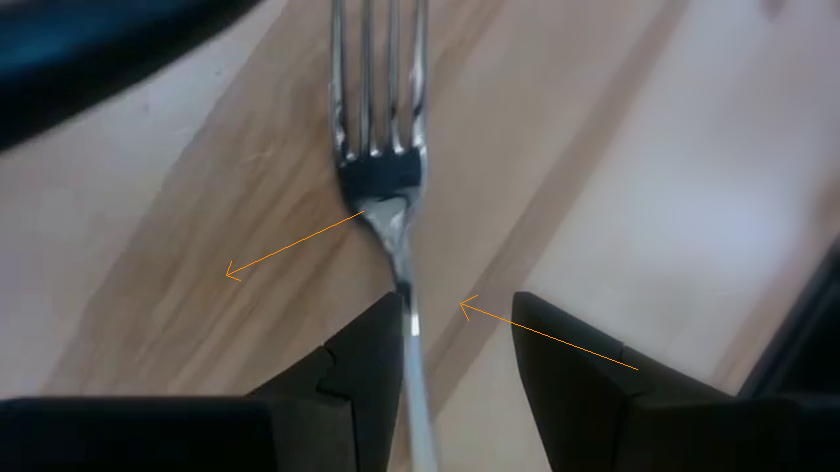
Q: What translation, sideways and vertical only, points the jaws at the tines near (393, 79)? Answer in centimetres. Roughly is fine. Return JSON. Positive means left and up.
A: {"left_cm": 2, "up_cm": 6}
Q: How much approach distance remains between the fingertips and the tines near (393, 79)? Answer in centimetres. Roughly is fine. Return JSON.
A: {"result_cm": 4}
